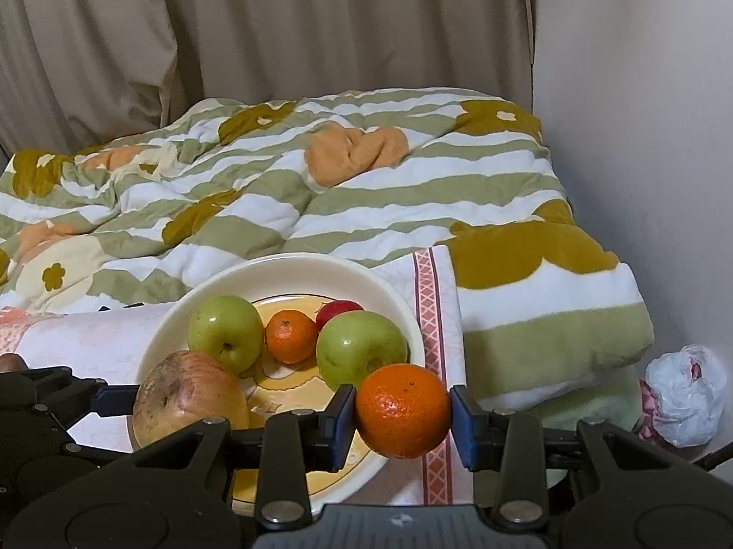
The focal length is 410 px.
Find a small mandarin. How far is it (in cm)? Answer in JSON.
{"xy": [290, 335], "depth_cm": 25.4}
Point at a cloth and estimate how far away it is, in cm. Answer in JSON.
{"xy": [437, 311], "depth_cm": 29.5}
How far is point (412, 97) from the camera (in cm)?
103.6
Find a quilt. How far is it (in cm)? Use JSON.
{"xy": [296, 181], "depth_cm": 72.9}
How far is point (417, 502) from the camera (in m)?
0.203
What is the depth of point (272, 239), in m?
0.658
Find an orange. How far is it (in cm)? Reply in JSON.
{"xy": [403, 410], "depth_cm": 11.9}
